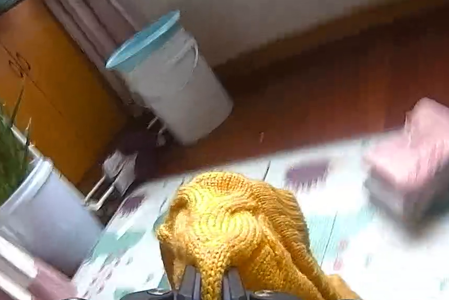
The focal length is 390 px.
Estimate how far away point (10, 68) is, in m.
1.483
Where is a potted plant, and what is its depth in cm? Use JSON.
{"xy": [42, 202], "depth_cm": 123.6}
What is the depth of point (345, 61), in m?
1.361
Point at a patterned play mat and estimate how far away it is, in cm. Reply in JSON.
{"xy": [444, 265], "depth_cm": 57.5}
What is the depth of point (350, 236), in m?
0.761
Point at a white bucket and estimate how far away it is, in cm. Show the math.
Location: (180, 87)
Opposite edges: (143, 102), (206, 62)
Apparent size = √((206 - 143)² + (102 - 62)²) = 75 px
Real size ≈ 28.7 cm
Depth = focal length × real size / apparent size = 390 × 28.7 / 75 = 149.2 cm
